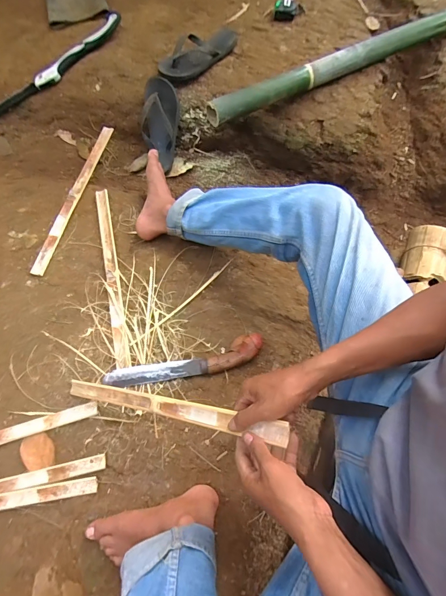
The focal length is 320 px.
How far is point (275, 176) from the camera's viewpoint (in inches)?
39.31

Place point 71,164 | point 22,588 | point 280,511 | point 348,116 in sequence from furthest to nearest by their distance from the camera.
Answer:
point 71,164, point 348,116, point 22,588, point 280,511

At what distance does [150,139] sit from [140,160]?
0.229 ft

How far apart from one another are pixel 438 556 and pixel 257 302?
0.548 m

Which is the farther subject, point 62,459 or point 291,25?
point 291,25

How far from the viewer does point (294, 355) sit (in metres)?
0.730

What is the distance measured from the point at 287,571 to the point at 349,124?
1.001 meters

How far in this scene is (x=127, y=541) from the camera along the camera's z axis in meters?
0.572

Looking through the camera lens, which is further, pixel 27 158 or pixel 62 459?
pixel 27 158

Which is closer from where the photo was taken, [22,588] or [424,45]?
[22,588]

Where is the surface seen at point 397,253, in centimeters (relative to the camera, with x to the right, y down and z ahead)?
(40.5, -10.5, 74.5)

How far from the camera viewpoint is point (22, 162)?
99.5 cm

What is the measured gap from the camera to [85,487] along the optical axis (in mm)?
625

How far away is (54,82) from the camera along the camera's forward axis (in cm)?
100.3

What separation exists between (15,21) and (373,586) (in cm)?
167.9

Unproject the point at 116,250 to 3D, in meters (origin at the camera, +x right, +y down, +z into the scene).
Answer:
(-0.267, -0.118, 0.805)

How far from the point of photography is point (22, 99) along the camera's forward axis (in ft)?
3.337

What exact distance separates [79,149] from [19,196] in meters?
0.250

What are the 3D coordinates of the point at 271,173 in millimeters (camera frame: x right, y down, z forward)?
(151, -390, 998)

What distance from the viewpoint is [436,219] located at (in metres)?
0.952

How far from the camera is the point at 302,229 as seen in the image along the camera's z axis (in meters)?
0.566

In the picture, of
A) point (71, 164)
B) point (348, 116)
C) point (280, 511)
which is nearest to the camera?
point (280, 511)

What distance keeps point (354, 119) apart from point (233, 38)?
1.535 feet
